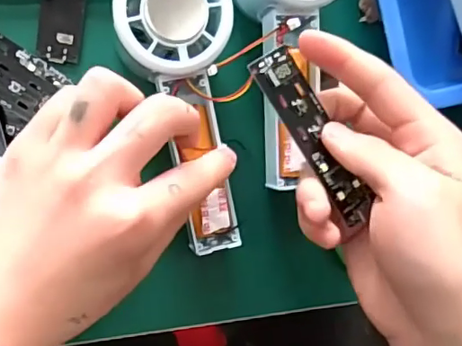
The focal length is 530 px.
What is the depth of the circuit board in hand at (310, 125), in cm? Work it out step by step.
Edges: (266, 54), (366, 225)
True span: about 9.4 cm
Apparent span = sqrt((366 - 266)^2 + (225 - 54)^2) = 198 px
Distance = focal length * true span / apparent span = 530 * 9.4 / 198 = 25.2 cm
